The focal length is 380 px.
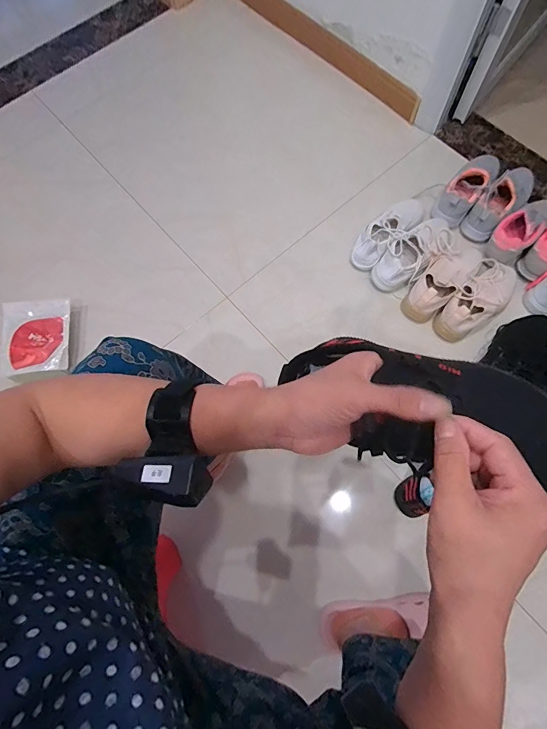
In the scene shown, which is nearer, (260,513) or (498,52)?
(260,513)

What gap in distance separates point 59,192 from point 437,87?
1.065m

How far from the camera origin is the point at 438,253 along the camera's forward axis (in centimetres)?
89.0

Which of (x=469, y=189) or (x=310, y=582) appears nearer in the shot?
(x=310, y=582)

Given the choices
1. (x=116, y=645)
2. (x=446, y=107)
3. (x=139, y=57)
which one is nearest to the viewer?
(x=116, y=645)

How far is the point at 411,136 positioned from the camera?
1.054m

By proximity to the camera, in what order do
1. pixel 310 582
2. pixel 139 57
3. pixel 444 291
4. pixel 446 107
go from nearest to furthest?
pixel 310 582 → pixel 444 291 → pixel 446 107 → pixel 139 57

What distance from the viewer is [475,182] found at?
0.899m

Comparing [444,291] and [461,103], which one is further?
[461,103]

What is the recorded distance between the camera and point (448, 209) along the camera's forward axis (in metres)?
0.916

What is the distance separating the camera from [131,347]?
0.395m

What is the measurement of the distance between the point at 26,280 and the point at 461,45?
49.72 inches

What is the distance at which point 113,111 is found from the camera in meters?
1.124

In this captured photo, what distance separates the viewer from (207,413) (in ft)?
0.938

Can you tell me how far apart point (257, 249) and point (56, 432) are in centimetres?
77.1

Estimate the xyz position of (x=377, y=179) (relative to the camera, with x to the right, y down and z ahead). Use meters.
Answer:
(0.289, -0.513, 1.024)

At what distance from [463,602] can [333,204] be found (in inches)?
38.63

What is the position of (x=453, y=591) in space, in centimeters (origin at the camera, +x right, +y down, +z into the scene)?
(10.1, 12.7, 21.0)

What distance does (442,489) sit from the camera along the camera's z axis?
0.233 m

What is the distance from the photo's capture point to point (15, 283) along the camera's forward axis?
108.2 centimetres

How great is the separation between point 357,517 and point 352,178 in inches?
34.33

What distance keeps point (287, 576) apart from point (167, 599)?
0.230m

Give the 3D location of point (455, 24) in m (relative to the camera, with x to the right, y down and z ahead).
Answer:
(0.415, -0.776, 0.831)
